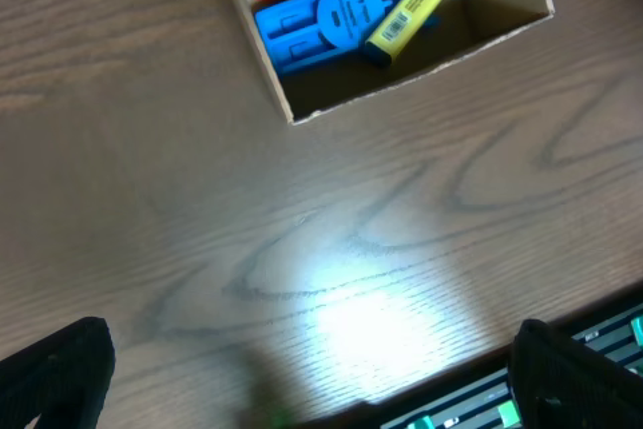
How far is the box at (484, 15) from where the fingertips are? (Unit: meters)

0.35 meters away.

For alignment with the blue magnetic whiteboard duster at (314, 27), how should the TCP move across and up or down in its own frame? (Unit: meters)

It's 0.01 meters right and 0.04 meters up.

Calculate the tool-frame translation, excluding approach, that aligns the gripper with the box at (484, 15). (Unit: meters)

It's 0.15 meters right and 0.04 meters up.

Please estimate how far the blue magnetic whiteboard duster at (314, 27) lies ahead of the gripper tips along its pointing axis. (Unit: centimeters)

About 29 centimeters, forward only.

